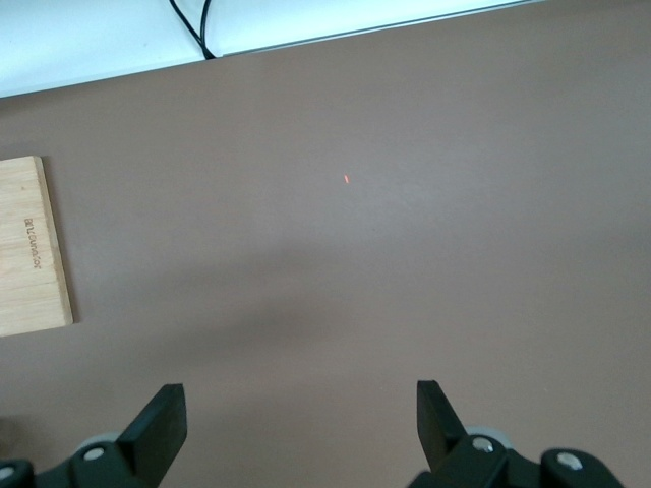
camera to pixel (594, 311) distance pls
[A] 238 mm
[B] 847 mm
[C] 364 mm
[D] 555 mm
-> [D]
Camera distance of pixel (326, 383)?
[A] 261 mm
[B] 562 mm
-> [B]
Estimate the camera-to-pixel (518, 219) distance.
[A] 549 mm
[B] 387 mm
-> [A]
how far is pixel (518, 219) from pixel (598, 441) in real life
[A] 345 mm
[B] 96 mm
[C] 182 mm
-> [A]
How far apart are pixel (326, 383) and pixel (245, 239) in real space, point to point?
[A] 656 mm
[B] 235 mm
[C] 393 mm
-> [B]
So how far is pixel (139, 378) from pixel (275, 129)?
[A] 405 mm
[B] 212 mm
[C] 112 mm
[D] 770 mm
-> [A]
